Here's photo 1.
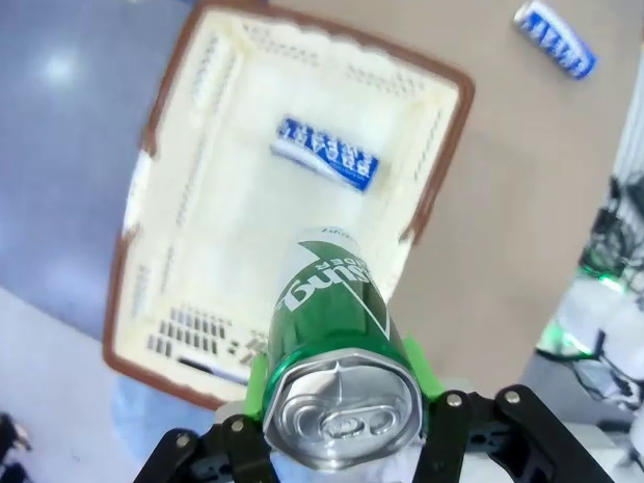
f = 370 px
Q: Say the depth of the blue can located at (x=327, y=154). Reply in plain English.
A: Approximately 44 cm.
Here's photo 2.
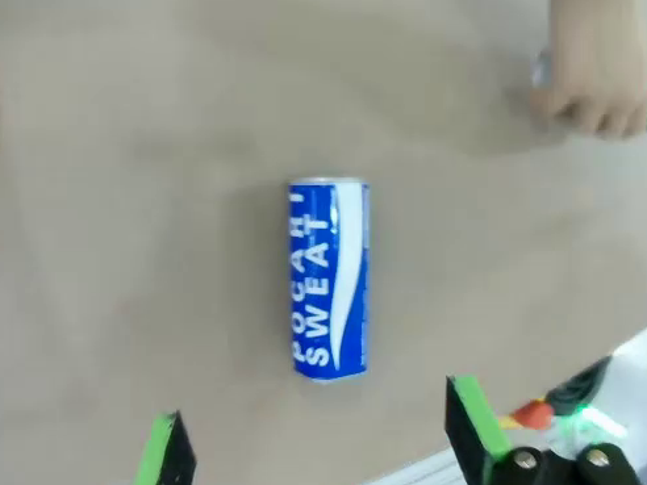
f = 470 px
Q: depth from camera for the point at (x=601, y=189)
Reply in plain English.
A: I'd say 44 cm.
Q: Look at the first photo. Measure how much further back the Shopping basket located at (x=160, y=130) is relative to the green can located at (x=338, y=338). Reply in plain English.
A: 19 cm, approximately.
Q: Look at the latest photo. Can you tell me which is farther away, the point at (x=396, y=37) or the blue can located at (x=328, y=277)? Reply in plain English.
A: The point at (x=396, y=37) lies farther out.
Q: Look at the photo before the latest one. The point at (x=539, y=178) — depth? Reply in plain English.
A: The point at (x=539, y=178) sits about 49 cm away.
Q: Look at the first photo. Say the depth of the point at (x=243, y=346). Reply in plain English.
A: 46 cm or so.
